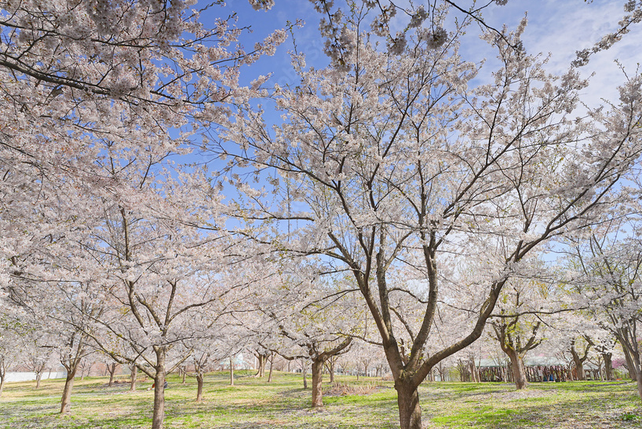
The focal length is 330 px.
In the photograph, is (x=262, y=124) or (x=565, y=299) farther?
(x=565, y=299)

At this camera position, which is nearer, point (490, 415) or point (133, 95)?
point (133, 95)

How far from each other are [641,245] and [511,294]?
6.04 metres

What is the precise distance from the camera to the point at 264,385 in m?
30.8

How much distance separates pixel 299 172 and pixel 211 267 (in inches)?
118

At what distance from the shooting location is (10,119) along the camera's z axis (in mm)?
4508

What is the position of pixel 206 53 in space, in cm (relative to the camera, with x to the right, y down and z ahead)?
(-128, -181, 393)

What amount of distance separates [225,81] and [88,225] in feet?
24.3

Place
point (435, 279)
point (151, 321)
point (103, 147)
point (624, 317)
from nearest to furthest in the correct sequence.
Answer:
point (103, 147) < point (435, 279) < point (624, 317) < point (151, 321)

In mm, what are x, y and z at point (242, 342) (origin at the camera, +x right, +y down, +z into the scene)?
(-2132, 3588, 9460)

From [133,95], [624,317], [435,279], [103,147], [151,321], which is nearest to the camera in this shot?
[133,95]

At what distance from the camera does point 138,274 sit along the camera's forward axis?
872cm

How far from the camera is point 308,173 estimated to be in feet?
20.6

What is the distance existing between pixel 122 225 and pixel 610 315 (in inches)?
622

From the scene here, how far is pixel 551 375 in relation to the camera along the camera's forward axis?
32409 mm

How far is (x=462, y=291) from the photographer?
8.82m

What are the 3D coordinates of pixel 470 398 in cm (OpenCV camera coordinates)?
(693, 849, 1465)

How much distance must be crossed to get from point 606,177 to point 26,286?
1286 cm

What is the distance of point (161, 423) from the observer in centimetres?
1028

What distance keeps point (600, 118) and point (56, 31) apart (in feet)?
27.4

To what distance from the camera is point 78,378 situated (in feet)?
170

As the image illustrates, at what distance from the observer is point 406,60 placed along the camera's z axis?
603cm

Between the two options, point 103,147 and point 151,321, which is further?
point 151,321
